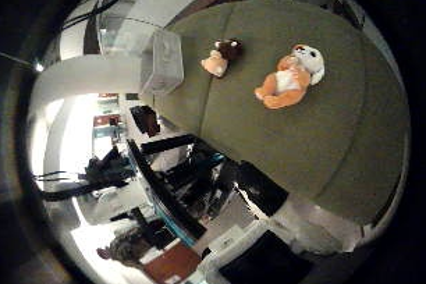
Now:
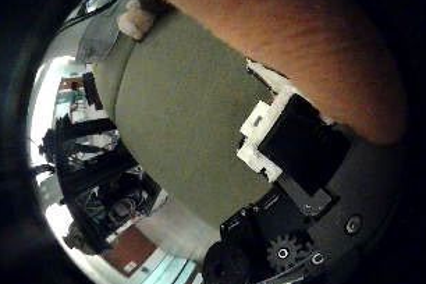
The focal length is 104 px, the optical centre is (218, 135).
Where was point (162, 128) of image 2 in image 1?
[256, 124]
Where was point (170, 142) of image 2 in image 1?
[262, 130]
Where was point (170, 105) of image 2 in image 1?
[260, 110]
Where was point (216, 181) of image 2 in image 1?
[291, 143]
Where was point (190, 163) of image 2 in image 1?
[275, 138]
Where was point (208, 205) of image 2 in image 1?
[288, 163]
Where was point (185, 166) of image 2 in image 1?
[273, 140]
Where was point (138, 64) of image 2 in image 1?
[226, 92]
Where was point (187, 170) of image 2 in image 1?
[274, 143]
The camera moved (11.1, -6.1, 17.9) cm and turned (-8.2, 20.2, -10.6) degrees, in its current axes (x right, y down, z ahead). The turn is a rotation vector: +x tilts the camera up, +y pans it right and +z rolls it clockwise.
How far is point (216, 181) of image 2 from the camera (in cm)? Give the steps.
Same point in image 1: (291, 143)
Lens distortion: too large to triangulate
Depth ≈ 15.5 cm
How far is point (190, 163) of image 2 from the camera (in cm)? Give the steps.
Same point in image 1: (275, 138)
Lens distortion: too large to triangulate
Depth ≈ 16.4 cm
